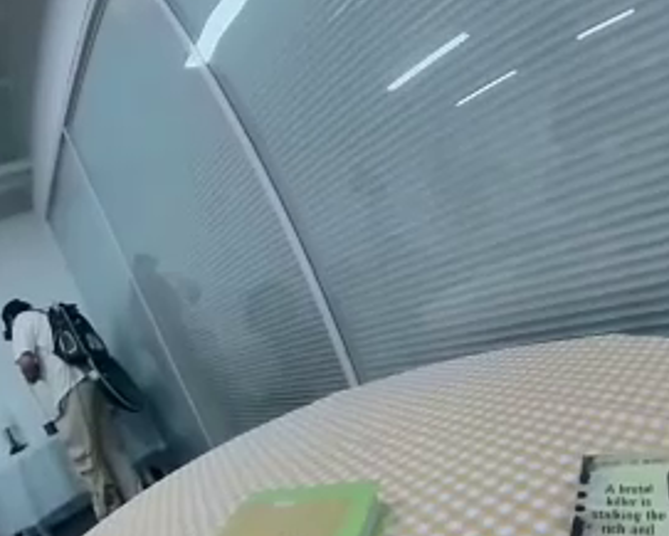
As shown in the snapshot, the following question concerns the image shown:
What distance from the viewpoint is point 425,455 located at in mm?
415

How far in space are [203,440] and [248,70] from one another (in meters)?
1.733

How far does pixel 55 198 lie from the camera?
7.196 ft

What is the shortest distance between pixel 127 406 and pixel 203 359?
0.671 m

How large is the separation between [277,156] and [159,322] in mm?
1129

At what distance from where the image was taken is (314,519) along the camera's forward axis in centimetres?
29.8

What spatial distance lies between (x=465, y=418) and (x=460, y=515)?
19.5 cm

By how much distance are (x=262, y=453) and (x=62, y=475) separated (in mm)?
2050

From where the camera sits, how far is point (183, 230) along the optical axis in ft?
4.490

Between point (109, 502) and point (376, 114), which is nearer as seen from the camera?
point (376, 114)

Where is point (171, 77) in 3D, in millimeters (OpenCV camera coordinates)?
(-486, -666, 1177)

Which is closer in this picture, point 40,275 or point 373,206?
point 373,206

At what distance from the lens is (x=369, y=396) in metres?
0.694

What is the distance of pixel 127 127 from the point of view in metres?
1.410

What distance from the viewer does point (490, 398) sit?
1.681 ft

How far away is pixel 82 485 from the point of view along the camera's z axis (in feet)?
5.497

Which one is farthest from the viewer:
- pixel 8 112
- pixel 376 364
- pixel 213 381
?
pixel 8 112

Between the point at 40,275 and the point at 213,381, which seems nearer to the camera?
the point at 213,381

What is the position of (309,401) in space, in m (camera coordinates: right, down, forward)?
(-0.065, 0.431, 1.194)

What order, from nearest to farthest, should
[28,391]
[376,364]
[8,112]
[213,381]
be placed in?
1. [376,364]
2. [213,381]
3. [28,391]
4. [8,112]

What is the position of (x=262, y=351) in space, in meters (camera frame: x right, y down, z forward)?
(-0.241, 0.288, 1.279)

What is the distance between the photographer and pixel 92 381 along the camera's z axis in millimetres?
1714

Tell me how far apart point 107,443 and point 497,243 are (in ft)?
7.023
